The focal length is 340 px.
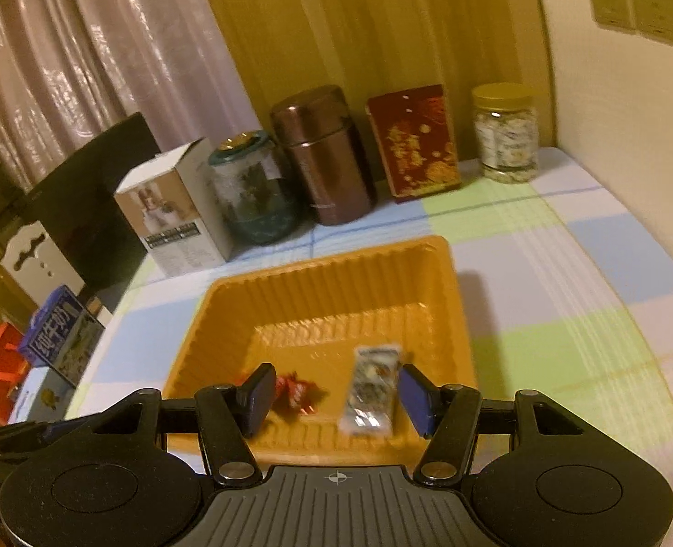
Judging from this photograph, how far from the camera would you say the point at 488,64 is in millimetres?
439

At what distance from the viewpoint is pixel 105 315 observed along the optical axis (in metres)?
0.893

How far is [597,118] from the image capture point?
0.359m

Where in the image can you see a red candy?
[299, 392]

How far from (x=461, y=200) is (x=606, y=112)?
0.888ft

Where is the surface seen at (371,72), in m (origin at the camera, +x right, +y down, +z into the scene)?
(0.053, -0.307, 0.463)

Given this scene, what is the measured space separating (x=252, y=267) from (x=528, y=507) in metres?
0.498

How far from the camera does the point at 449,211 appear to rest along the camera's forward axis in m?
0.461

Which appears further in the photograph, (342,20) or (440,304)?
(342,20)

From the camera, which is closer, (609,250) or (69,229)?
(609,250)

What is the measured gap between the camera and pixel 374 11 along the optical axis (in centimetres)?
39.8

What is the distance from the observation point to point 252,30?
0.416m

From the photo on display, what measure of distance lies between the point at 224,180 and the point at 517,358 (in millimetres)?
430

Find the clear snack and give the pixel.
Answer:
(370, 392)

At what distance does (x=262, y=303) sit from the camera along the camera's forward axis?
0.389 meters

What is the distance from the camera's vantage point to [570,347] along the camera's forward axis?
0.256 m

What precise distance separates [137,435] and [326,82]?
530mm

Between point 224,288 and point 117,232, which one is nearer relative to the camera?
point 224,288

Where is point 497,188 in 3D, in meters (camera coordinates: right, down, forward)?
(0.240, -0.129, 0.467)
